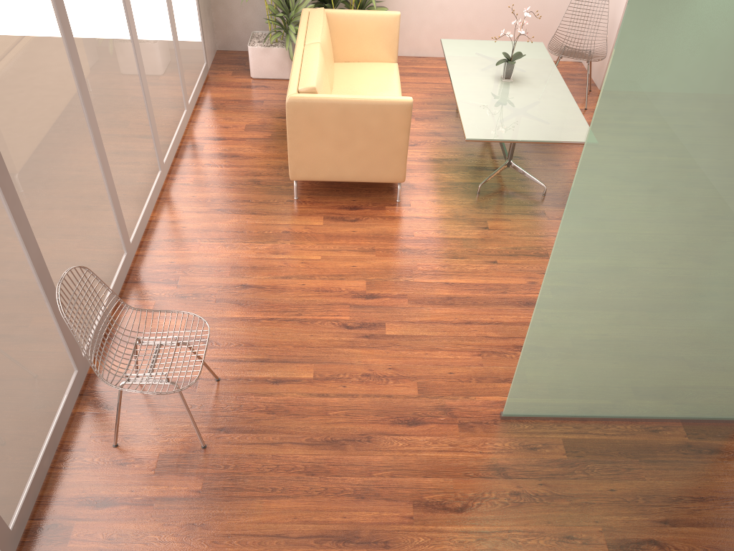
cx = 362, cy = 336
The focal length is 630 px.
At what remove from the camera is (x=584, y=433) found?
3338 mm

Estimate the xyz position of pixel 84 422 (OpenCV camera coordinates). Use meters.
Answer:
(-1.44, 0.44, 3.28)

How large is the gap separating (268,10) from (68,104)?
4.01m

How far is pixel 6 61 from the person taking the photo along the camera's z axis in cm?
262

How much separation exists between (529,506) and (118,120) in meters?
3.27

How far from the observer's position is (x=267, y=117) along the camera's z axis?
5.74m

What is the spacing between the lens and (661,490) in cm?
311

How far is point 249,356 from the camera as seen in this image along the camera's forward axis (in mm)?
3649

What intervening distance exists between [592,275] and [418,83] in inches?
171

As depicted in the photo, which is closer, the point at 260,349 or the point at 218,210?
the point at 260,349

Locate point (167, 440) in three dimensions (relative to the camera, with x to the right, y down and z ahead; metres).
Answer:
(-0.99, 0.52, 3.22)

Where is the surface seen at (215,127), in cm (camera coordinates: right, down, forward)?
(-129, -185, 558)

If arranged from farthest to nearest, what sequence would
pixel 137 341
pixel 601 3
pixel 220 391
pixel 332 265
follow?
pixel 601 3 > pixel 332 265 > pixel 220 391 > pixel 137 341

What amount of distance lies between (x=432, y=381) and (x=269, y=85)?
4.03m

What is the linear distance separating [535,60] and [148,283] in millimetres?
3769

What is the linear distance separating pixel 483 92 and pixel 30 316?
12.2ft

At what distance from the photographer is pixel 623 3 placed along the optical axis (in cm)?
587

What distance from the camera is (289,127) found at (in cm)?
439

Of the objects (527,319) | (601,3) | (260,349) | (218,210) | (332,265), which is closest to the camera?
(260,349)

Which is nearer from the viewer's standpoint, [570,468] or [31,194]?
[31,194]

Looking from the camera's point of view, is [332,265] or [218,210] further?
[218,210]

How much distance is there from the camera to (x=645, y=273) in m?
2.69

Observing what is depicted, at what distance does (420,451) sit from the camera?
3.22 meters
